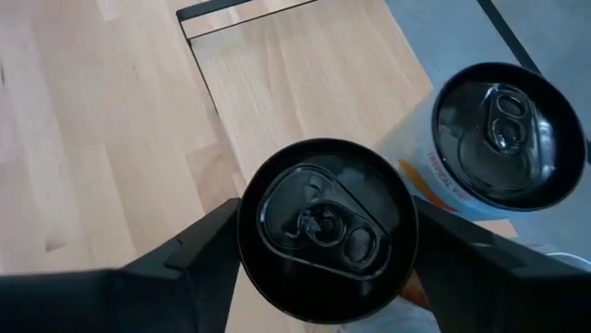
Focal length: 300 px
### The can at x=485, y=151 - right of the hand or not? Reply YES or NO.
YES

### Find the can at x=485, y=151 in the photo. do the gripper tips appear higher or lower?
lower

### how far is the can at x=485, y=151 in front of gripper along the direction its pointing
6 mm

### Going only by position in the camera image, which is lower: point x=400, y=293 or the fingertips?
point x=400, y=293

